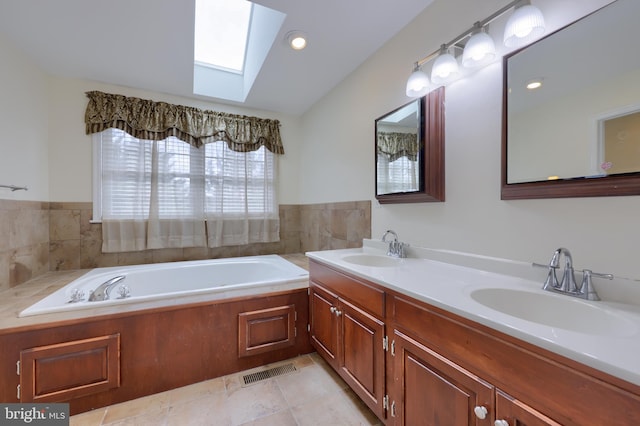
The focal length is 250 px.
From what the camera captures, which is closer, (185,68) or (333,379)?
(333,379)

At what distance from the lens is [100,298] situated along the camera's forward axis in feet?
6.40

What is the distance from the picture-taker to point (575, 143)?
995 mm

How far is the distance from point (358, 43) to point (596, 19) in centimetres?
137

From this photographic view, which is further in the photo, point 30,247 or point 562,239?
point 30,247

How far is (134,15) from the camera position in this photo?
5.46 ft

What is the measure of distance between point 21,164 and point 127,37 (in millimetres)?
1321

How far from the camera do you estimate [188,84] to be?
8.39 ft

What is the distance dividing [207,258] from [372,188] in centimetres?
209

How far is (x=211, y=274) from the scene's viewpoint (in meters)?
2.74

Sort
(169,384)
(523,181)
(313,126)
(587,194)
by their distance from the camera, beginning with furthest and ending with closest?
(313,126) → (169,384) → (523,181) → (587,194)

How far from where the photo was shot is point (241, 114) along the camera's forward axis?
310cm

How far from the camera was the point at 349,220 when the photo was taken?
2.40 meters

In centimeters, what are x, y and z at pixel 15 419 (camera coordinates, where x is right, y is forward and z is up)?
(-157, 130, -106)

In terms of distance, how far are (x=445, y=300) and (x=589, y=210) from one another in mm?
666

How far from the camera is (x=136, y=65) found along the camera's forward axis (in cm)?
222

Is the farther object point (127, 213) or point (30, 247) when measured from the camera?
point (127, 213)

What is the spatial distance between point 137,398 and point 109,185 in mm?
1970

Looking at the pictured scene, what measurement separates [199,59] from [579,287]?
3.43m

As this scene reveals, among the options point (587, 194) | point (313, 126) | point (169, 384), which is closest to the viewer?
point (587, 194)

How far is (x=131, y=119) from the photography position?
257 centimetres

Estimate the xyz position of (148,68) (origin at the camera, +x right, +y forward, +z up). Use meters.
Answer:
(-1.54, 2.27, 1.29)

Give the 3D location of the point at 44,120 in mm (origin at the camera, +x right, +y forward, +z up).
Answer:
(-2526, 2322, 848)
